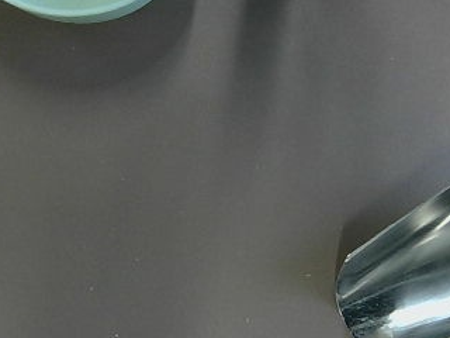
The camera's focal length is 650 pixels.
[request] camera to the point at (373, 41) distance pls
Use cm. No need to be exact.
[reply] 40 cm
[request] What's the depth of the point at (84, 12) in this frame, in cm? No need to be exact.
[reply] 35 cm
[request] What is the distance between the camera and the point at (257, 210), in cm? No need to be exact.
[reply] 38 cm
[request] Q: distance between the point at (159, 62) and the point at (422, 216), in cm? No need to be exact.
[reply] 18 cm
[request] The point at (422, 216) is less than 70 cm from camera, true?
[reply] yes
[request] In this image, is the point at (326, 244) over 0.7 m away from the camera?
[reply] no
